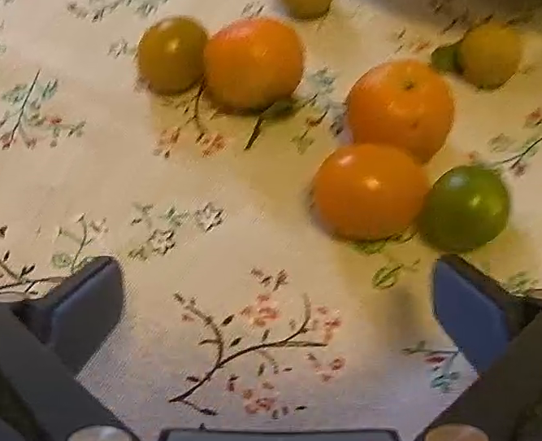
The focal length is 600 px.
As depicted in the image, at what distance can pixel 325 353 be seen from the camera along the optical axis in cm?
18.0

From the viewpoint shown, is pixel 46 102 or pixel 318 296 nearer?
pixel 318 296

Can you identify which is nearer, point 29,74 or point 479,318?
point 479,318

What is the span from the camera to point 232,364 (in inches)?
7.10

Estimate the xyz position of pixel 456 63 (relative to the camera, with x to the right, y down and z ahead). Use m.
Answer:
(0.078, -0.064, 0.238)

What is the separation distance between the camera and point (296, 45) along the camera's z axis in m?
0.216

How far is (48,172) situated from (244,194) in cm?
7.8

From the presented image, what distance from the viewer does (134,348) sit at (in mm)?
184

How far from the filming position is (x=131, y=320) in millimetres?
190

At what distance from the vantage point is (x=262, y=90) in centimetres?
21.5

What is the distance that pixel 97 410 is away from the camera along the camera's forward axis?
0.067 m

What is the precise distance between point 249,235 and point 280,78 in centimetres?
5.8

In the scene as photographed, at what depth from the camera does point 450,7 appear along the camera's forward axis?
0.828 ft

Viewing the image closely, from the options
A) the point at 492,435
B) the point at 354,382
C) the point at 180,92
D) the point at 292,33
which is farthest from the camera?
the point at 180,92

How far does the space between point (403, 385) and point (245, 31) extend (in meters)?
0.136

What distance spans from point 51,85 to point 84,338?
0.548 ft

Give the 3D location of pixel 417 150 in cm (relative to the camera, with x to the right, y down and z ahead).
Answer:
(4.9, -2.3, 20.0)

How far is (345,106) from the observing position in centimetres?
23.2

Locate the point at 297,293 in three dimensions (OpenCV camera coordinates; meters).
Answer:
(0.008, 0.023, 0.192)

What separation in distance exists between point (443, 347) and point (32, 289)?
0.443ft

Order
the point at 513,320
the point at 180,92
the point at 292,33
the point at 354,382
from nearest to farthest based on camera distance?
the point at 513,320 < the point at 354,382 < the point at 292,33 < the point at 180,92

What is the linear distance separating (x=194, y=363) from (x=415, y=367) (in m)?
0.066
